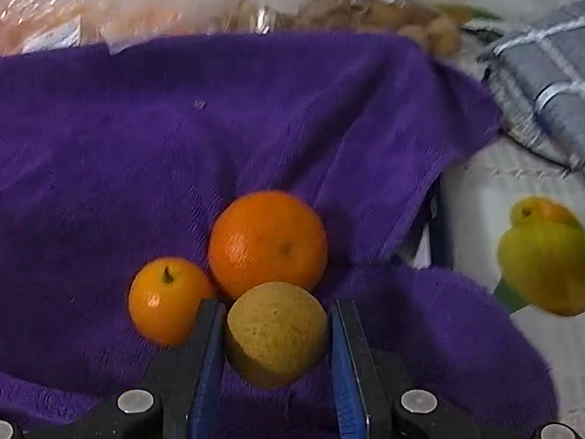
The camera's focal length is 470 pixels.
Input: How wide is the yellowish fruit at <277, 334>, so I know how far to open the claw? Give it in mm. Return JSON.
Output: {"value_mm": 26}
Input: How far from the yellowish fruit at <277, 334> is the grey checked cloth at <562, 72>? Give it in mm. Return JSON.
Output: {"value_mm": 200}
Input: Ranking the grey checked cloth and the yellowish fruit at <277, 334> by distance from the camera, which comes out farther? Return JSON.
Output: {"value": "grey checked cloth"}
